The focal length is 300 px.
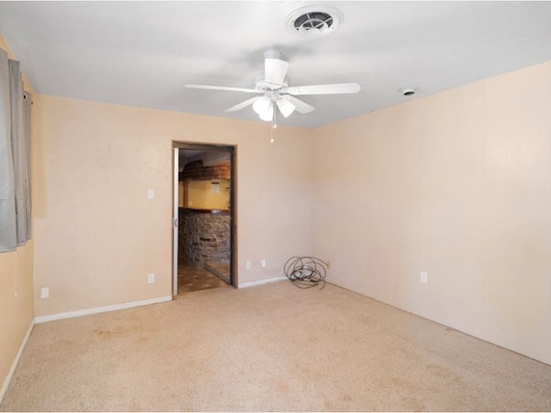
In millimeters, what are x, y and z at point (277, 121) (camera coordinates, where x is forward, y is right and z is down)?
(4241, 24, -1197)

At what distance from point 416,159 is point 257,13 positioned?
7.83 feet

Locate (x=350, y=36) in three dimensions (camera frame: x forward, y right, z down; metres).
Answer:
(1.99, 0.49, -1.11)

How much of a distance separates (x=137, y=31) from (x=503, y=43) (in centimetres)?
246

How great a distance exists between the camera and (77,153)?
10.6ft

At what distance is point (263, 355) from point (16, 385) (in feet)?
5.69

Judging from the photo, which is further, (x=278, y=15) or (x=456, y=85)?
(x=456, y=85)

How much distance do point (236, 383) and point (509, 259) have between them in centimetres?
245

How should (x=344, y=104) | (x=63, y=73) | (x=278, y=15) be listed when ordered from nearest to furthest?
(x=278, y=15) → (x=63, y=73) → (x=344, y=104)

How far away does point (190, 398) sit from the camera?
194cm

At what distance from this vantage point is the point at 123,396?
1.95 metres

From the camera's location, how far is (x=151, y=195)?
12.0 feet

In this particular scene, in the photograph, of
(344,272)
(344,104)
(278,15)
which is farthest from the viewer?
(344,272)

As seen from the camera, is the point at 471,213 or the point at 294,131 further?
the point at 294,131

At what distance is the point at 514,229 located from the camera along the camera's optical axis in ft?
8.51

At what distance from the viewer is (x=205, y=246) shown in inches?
232

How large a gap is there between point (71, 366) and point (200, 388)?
1069 millimetres

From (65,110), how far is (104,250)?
61.9 inches

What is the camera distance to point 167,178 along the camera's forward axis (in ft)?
12.2

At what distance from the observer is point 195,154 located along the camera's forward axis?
685 cm

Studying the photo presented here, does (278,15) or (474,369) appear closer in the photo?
(278,15)

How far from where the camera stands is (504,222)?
2657 millimetres

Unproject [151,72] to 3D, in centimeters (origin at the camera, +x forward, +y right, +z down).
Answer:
(255, -106, -114)
